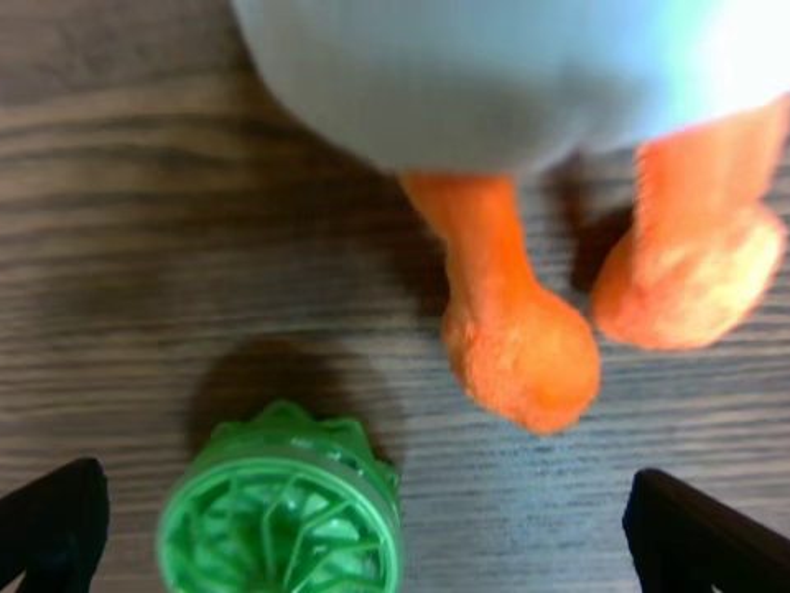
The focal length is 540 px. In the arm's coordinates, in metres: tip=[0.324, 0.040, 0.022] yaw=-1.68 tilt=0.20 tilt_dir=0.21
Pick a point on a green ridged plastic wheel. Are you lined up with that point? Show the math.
Green ridged plastic wheel: pixel (282, 519)
Spot straight below the gripper: (375, 409)
Offset right in the image ≈ -0.017 m
Offset up in the image ≈ -0.011 m
Image right, in the arm's axes = (cos(yaw), sin(yaw)) = (cos(-1.68), sin(-1.68)) = (-0.109, -0.994)
Image up, in the arm's axes = (-sin(yaw), cos(yaw)) = (0.994, -0.109)
Move = offset right × image right + offset up × image up = -0.017 × (-0.109, -0.994) + (-0.011) × (0.994, -0.109) = (-0.009, 0.018) m
Goal = tip + move = (0.324, 0.040) + (-0.009, 0.018) = (0.315, 0.058) m
Distance to move = √((-0.009)² + 0.018²) = 0.02012 m
Lined up (within 0.02 m)? 0.02012 ≥ 0.02, so no
